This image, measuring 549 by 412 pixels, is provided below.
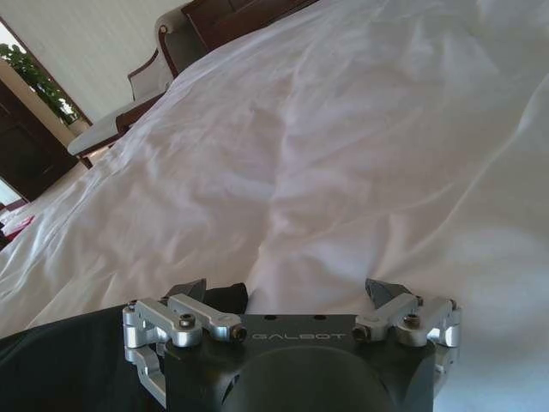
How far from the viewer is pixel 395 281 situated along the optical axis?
8.36 inches

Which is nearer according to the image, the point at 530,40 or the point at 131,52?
the point at 530,40

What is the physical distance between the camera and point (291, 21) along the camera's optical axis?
3.570ft

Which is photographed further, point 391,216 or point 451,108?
point 451,108

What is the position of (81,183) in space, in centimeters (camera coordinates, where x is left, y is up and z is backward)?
(46.7, 6.2, -82.3)

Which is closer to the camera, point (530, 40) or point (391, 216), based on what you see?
point (391, 216)

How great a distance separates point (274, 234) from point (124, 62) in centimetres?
395.9

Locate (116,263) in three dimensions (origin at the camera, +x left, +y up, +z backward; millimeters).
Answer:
(191, -69, -414)

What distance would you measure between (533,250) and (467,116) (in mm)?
161

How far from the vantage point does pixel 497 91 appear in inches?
11.94

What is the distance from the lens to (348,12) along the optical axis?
0.707 m

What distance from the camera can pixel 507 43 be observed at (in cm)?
35.1

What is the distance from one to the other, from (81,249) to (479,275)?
0.492 metres

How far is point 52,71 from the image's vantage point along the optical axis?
150.04 inches

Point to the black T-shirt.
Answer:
[69, 360]

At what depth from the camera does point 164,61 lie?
2.749m

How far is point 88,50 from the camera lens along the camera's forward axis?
140.32 inches

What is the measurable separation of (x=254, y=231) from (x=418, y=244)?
0.164 metres
